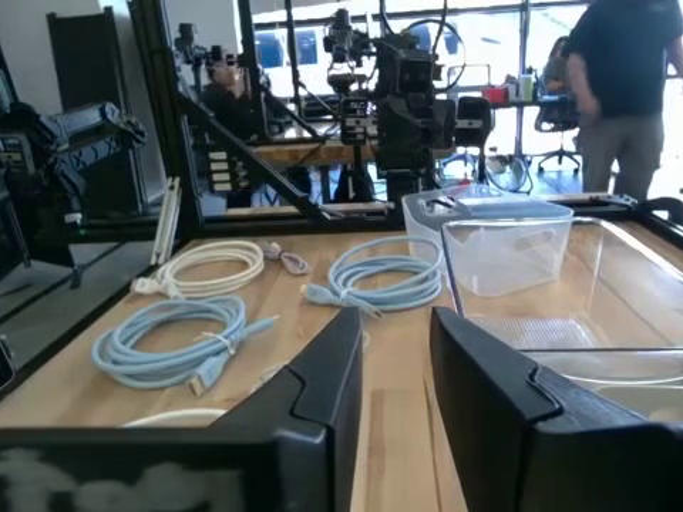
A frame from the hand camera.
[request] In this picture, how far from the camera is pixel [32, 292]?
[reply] 2.707 metres
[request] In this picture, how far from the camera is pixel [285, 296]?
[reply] 0.559 metres
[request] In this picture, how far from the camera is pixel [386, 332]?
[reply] 0.461 metres
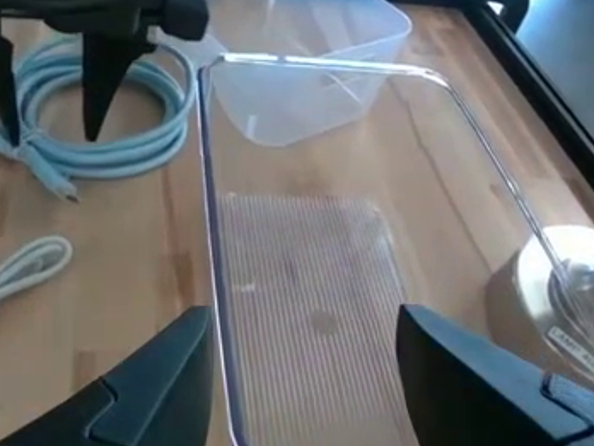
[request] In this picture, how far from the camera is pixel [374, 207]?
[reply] 0.406 metres
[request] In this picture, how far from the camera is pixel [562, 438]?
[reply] 0.063 metres
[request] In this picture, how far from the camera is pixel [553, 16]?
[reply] 2.821 metres
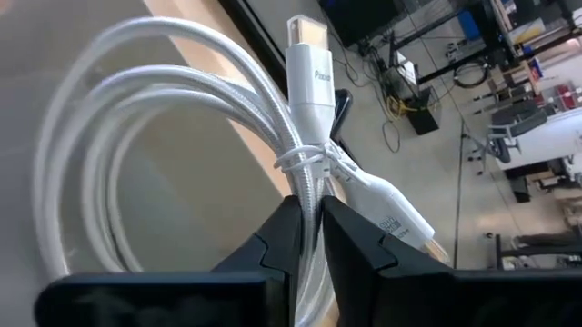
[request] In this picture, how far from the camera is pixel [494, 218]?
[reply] 4.353 metres
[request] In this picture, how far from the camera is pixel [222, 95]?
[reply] 0.113 metres
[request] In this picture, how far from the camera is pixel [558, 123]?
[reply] 3.886 metres
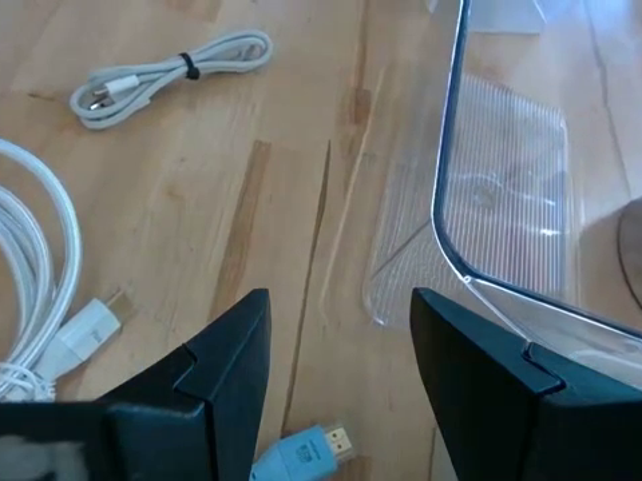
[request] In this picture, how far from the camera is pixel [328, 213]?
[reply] 0.245 metres
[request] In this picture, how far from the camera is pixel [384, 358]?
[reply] 0.219 metres
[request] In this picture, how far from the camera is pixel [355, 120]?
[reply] 0.277 metres
